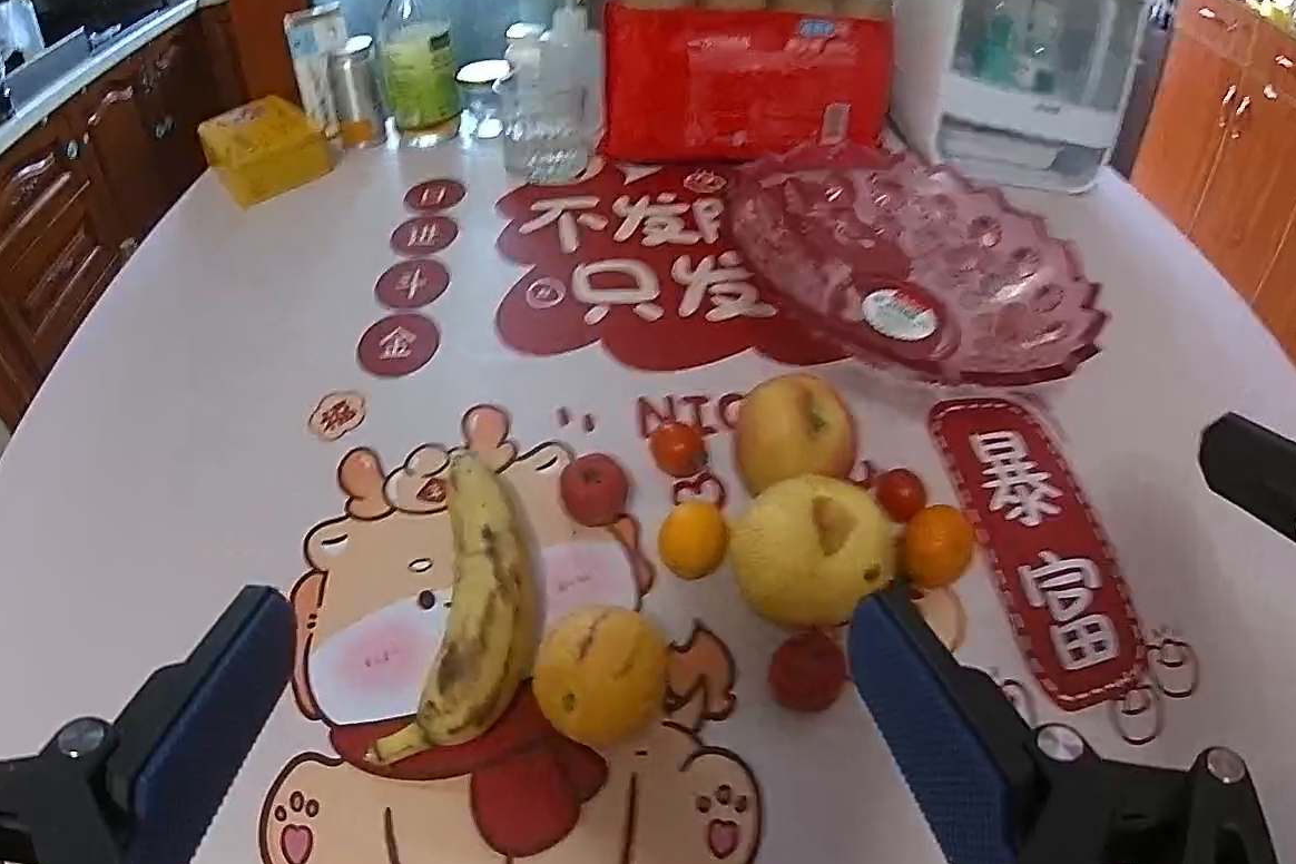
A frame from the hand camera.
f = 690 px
Looking at this photo, what's the depth of the small yellow citrus @ (694, 536)? A rough figure will do. Reply in plain English. Depth: 30 cm.
how wide is the small yellow citrus @ (694, 536), more than 1.6 cm? True or false? True.
Can you estimate how far the yellow box @ (267, 149) is from the apple @ (793, 425)? A rough figure will do. Reply in plain English. 55 cm or so.
Which is further off, the yellow box @ (267, 149) or the apple @ (793, 425)? Reply in plain English. The yellow box is further away.
camera to the blemished orange @ (935, 541) distance pls
A rough figure will do. Reply in plain English. The blemished orange @ (935, 541) sits about 28 cm away.
